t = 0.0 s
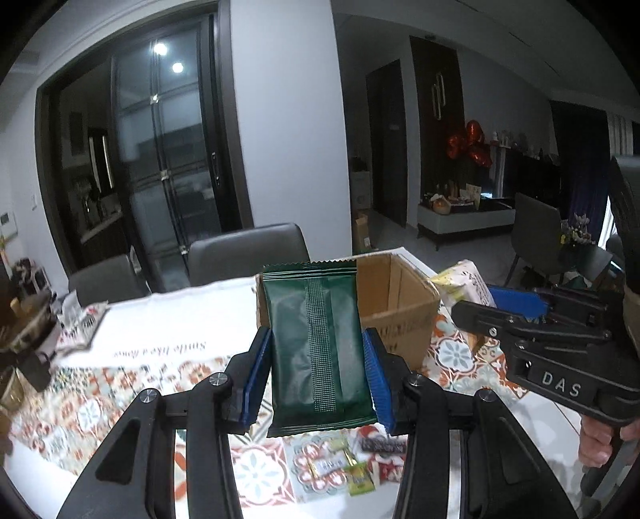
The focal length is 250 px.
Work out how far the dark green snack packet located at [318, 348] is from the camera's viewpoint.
0.11 m
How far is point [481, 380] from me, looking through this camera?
0.32 m
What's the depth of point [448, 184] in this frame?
2.33 m
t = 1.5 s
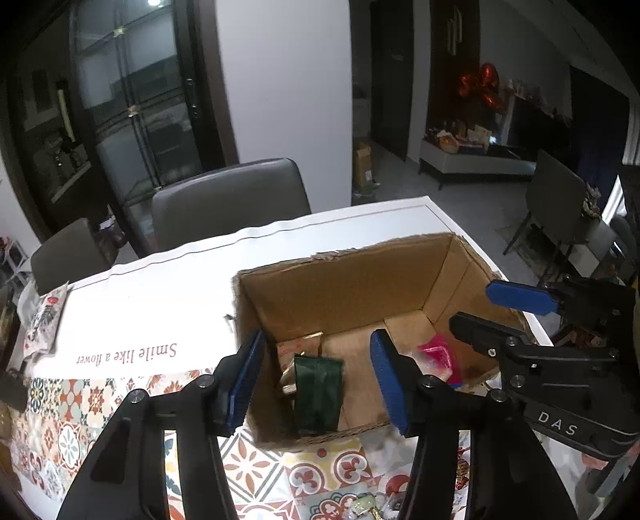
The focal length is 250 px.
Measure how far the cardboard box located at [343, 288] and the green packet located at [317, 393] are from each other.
0.11 m
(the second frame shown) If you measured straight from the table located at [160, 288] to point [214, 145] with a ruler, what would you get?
0.96 m
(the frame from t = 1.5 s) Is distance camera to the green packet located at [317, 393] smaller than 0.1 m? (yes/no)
No
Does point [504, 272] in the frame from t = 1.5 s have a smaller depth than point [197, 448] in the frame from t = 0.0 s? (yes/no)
No
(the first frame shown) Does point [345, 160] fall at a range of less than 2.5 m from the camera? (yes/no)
Yes
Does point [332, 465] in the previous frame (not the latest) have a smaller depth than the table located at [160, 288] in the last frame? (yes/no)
Yes
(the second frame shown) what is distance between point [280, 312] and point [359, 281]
0.09 m
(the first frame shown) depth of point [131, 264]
0.71 m
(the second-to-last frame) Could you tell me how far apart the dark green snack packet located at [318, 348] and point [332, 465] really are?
0.24 m
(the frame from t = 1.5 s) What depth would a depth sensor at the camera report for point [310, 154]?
1.18 m
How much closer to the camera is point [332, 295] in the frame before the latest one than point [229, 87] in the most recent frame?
0.68 m
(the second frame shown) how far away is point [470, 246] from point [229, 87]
1.13 m
